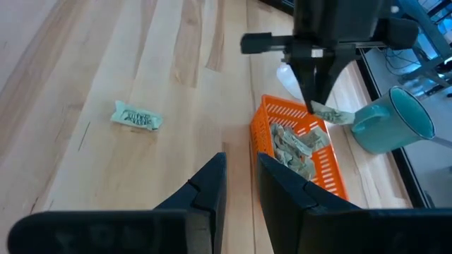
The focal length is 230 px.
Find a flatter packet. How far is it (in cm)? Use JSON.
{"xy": [129, 116], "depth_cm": 27.6}
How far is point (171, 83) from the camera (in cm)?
33.3
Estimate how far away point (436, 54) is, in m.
2.783
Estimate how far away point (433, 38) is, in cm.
270.1
